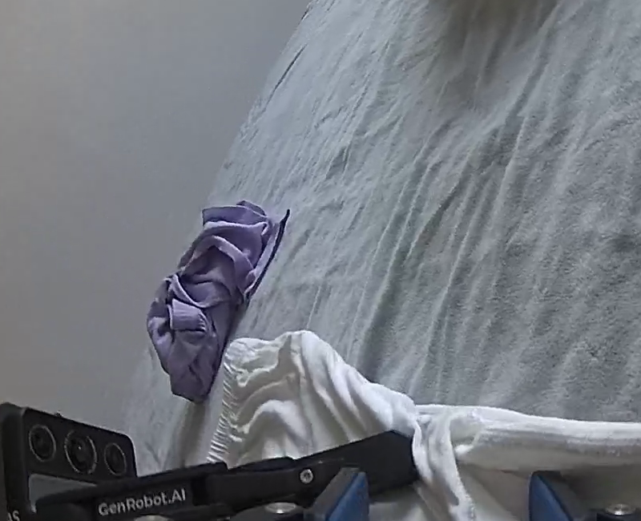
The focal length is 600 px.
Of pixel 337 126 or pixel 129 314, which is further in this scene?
pixel 129 314

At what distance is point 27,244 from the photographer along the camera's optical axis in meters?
1.651

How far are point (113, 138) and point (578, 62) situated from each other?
1737mm

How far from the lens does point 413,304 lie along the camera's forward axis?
0.256 m

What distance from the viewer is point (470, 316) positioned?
0.212 metres

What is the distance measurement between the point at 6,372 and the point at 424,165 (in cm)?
168.9

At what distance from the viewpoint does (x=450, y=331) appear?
0.723 feet

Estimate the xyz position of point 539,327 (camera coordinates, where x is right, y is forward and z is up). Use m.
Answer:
(0.067, 0.174, -0.020)

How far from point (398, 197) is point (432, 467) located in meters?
0.190

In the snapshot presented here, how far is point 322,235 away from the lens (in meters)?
0.418

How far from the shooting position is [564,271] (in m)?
0.175

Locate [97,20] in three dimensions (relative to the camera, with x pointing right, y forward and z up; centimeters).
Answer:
(-75.2, 174.1, 78.4)

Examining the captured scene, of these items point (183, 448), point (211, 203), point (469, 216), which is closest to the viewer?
point (469, 216)

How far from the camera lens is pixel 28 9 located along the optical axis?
1657 mm

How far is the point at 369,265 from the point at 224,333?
0.922 ft

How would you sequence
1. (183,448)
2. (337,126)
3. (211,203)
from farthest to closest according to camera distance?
1. (211,203)
2. (183,448)
3. (337,126)

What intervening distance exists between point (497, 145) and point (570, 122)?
0.043 m

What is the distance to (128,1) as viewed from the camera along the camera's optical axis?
177.6 centimetres

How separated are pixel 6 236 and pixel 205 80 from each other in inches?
30.70

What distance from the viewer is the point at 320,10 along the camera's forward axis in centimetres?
113.6

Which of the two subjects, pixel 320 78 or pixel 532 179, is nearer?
pixel 532 179

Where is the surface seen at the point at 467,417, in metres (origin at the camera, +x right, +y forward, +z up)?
(0.040, 0.156, -0.043)

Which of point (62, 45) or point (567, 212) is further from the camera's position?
point (62, 45)
